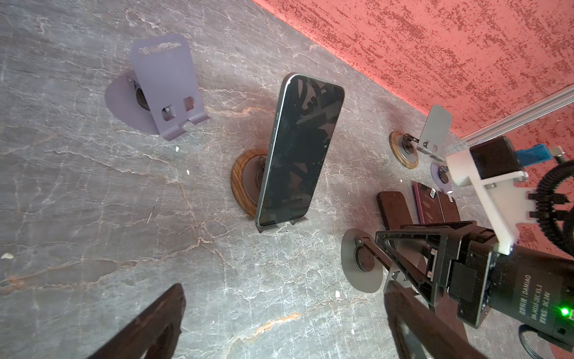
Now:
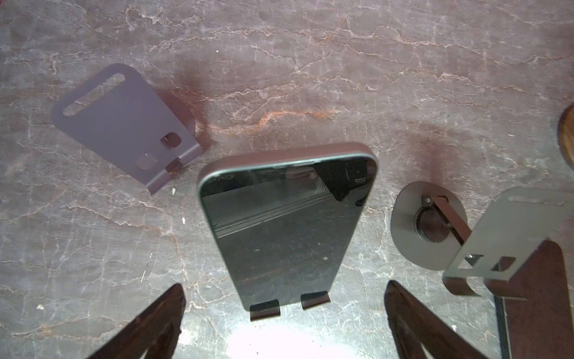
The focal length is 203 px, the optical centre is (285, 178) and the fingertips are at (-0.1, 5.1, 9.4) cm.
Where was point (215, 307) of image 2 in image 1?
[222, 241]
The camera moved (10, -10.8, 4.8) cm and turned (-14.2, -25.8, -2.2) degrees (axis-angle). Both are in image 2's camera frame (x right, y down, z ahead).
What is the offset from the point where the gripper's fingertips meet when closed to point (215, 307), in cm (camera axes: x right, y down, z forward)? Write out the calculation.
Match in image 1: (222, 241)
Lens distortion: small
Corrected for the turn = (222, 241) rotated by (14.2, 25.8, 2.2) degrees = (315, 186)
Parallax in y = 186 - 307 = -121 px
Pixels from centre = 186 - 178 = 8 px
Depth = (focal length * move down - pixels from centre * move ahead) / parallax = (203 * (-10.8) - 8 * 4.8) / (-121) = (-2192.4 - 38.4) / (-121) = -2230.8 / (-121) = 18.4 cm
Right of the camera ~ -6.3 cm
Down from the camera ~ 11.1 cm
Offset = (right, down, depth) - fingertips = (-6.3, 11.1, 18.4) - (-0.1, 5.1, 9.4) = (-6.2, 6.0, 9.0) cm
Between the fingers? no
